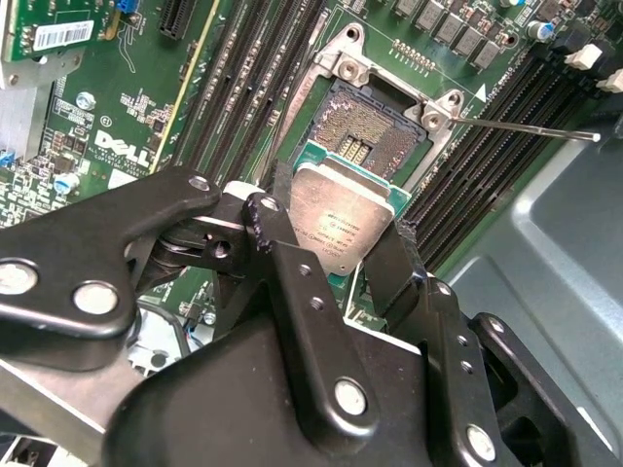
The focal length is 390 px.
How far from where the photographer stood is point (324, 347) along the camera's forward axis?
0.223 feet

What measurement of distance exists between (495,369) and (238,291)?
74mm

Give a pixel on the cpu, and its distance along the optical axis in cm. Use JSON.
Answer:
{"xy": [342, 217], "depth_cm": 14.6}

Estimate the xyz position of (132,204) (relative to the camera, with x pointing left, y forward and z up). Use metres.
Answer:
(0.039, 0.085, 0.006)

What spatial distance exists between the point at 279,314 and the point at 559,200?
173mm

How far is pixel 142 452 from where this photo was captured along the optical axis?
4.8cm

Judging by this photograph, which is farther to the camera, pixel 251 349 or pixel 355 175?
pixel 355 175

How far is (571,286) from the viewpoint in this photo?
0.159 meters

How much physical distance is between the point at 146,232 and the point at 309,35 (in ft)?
0.396

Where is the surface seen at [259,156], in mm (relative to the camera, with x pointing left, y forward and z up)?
(25, 190, 37)

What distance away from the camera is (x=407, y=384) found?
82 mm

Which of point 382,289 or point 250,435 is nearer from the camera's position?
point 250,435

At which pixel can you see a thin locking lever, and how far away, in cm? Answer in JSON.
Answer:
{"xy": [526, 127], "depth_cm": 13.7}

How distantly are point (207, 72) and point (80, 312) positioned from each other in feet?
0.447

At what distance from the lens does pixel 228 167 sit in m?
0.192

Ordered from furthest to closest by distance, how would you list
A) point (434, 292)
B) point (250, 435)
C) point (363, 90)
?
point (363, 90)
point (434, 292)
point (250, 435)

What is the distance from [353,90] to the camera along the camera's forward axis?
0.566ft

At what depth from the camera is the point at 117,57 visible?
0.546 feet

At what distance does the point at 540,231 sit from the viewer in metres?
0.189
